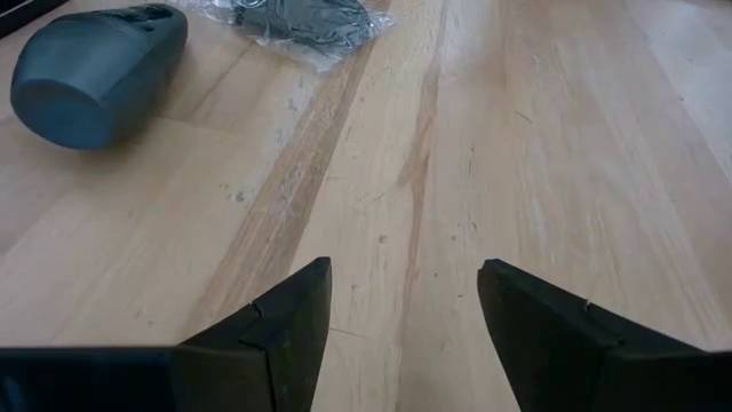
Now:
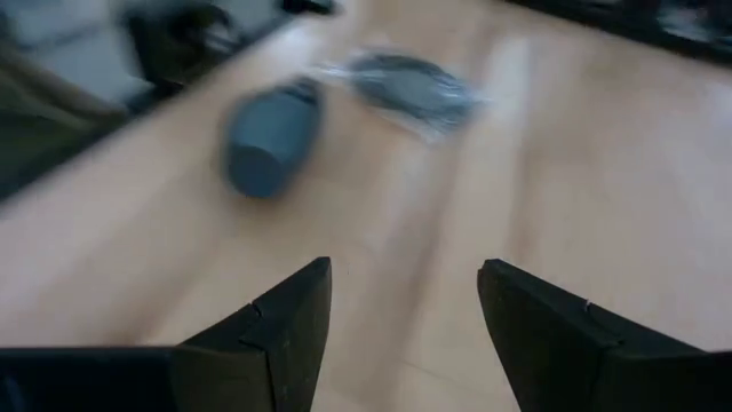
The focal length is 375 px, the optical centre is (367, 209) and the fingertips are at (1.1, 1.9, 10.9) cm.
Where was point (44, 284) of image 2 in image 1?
out of view
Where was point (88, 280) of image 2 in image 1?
out of view
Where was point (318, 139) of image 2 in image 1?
[176, 73]
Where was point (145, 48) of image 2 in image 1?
out of view
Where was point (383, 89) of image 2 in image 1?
[264, 15]
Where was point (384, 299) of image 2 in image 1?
[255, 249]
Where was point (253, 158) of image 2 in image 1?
[61, 99]
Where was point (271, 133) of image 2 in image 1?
[86, 67]
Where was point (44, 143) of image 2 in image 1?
out of view
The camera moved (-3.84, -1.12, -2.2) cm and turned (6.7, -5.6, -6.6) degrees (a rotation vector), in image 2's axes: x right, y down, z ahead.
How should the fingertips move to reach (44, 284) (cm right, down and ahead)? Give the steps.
Same point in image 1: out of view, so can't triangulate
Depth by eye ≈ 14.2 cm
Right of the camera ≈ -12.4 cm
Down from the camera ≈ 2.9 cm
Offset = (right, down, depth) − fingertips = (-12.4, 2.9, 14.2) − (1.1, 1.9, 10.9) = (-13.5, 1.0, 3.3) cm
Would closing now pinch that exact spot? no
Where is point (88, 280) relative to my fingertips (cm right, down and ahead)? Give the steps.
Same point in image 1: out of view, so can't triangulate
Depth by eye ≈ 14.6 cm
Right of the camera = (x − centre x) × depth ÷ focal length = (88 − 367) × 14.6 ÷ 375 = -10.9 cm
Down from the camera = (y − centre y) × depth ÷ focal length = (280 − 209) × 14.6 ÷ 375 = 2.8 cm
Offset = (right, down, depth) − fingertips = (-10.9, 2.8, 14.6) − (1.1, 1.9, 10.9) = (-12.0, 0.9, 3.7) cm
Would closing now pinch that exact spot? no
